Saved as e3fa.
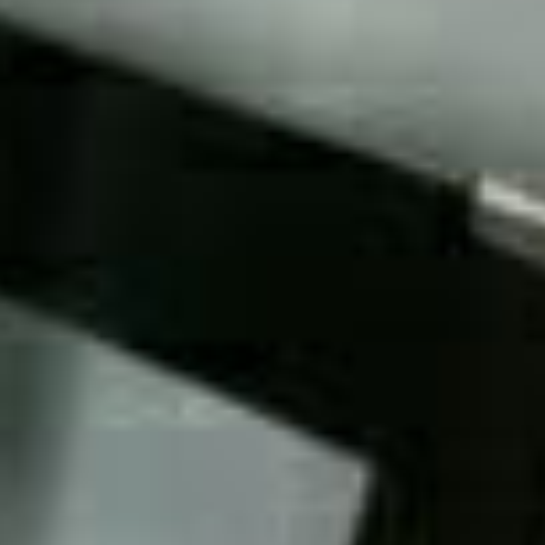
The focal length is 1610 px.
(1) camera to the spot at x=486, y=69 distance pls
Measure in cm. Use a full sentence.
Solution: The spot at x=486, y=69 appears at a camera distance of 16.4 centimeters.
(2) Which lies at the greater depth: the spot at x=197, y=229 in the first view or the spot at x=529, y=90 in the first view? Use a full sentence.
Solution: In terms of distance to the camera, between the spot at x=197, y=229 in the first view and the spot at x=529, y=90 in the first view the larger belongs to the spot at x=529, y=90 in the first view.
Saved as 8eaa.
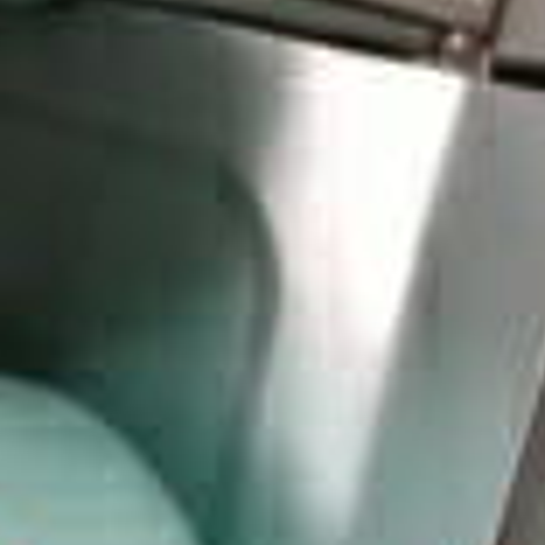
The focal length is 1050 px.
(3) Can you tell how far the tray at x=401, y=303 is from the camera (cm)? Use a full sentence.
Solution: Seen from the camera, the tray at x=401, y=303 lies at a depth of 21.3 centimeters.
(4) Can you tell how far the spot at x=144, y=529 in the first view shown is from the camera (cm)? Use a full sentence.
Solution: The spot at x=144, y=529 in the first view shown sits 18.9 centimeters from the camera.
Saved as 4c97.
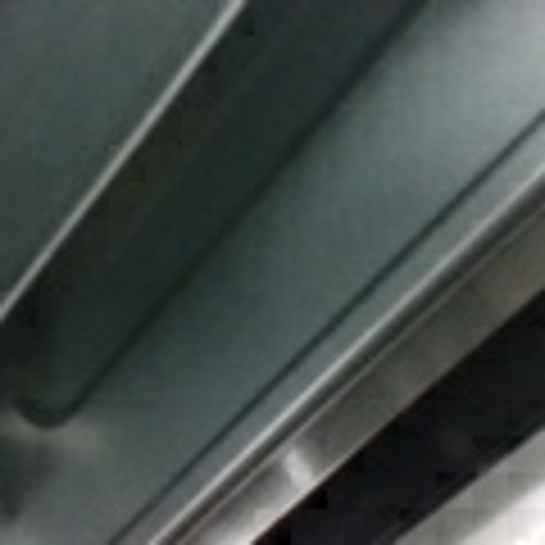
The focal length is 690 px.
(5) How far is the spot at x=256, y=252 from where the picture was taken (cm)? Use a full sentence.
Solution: The distance between the camera and the spot at x=256, y=252 comes out to 15.4 centimeters.
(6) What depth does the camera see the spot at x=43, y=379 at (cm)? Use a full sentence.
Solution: In this image, the depth of the spot at x=43, y=379 is roughly 19.5 centimeters.
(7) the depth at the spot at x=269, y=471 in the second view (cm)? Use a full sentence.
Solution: Looking through the camera, the spot at x=269, y=471 in the second view is about 22.7 centimeters away.
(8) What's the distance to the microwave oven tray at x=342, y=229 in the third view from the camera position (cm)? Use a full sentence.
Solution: The camera is separated from the microwave oven tray at x=342, y=229 in the third view by 14.1 centimeters.
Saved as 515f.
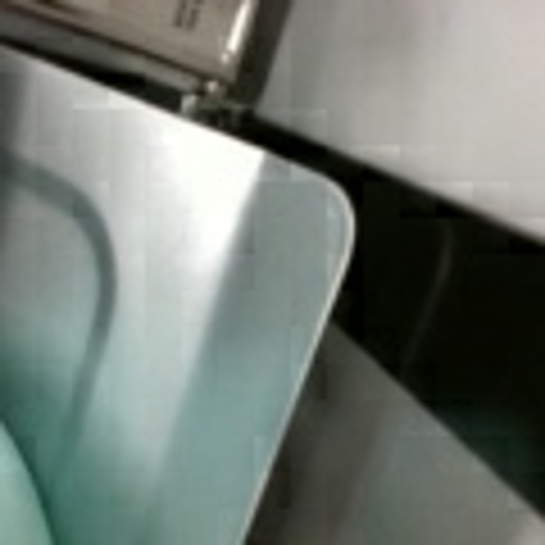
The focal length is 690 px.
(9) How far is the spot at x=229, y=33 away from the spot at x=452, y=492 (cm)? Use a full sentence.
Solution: Taking depth into account, the spot at x=229, y=33 and the spot at x=452, y=492 are 12.5 centimeters apart.
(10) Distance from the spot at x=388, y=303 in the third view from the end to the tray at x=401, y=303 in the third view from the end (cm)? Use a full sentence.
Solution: From the tray at x=401, y=303 in the third view from the end to the spot at x=388, y=303 in the third view from the end it is 0.3 centimeters.
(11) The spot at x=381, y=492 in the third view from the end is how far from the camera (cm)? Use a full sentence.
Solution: In camera coordinates, the spot at x=381, y=492 in the third view from the end has a depth of 21.8 centimeters.
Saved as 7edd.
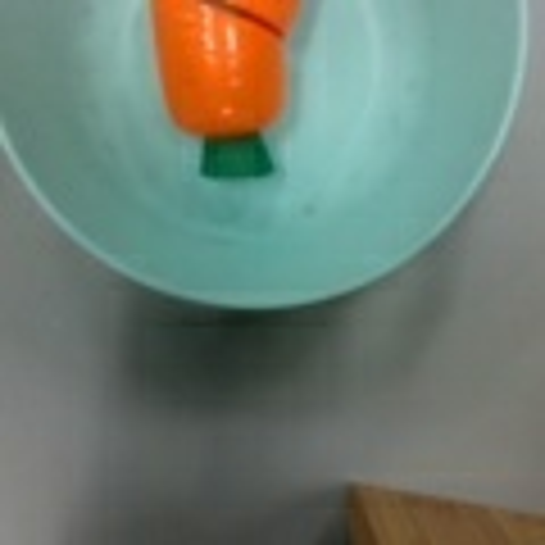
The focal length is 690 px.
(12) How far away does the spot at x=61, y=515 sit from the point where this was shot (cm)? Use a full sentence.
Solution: The z-distance from the camera to the spot at x=61, y=515 is 23.1 centimeters.
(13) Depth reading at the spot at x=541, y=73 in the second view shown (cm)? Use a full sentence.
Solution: The spot at x=541, y=73 in the second view shown sits 21.1 centimeters from the camera.
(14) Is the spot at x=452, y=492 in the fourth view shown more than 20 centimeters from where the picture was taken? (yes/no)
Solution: no
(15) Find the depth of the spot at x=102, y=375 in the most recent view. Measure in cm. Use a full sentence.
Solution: The z-distance from the camera to the spot at x=102, y=375 in the most recent view is 22.5 centimeters.
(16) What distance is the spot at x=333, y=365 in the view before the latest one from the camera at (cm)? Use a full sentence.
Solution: The z-distance from the camera to the spot at x=333, y=365 in the view before the latest one is 18.4 centimeters.
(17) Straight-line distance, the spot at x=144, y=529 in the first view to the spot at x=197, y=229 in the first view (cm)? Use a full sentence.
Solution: Taking depth into account, the spot at x=144, y=529 in the first view and the spot at x=197, y=229 in the first view are 6.8 centimeters apart.
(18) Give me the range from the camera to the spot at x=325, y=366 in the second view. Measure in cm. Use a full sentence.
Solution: The scene depth at the spot at x=325, y=366 in the second view is 22.0 centimeters.
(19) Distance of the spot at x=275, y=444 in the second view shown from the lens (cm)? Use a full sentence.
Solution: The spot at x=275, y=444 in the second view shown appears at a camera distance of 22.6 centimeters.
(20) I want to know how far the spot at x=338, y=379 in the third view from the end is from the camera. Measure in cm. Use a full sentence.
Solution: The scene depth at the spot at x=338, y=379 in the third view from the end is 13.8 centimeters.
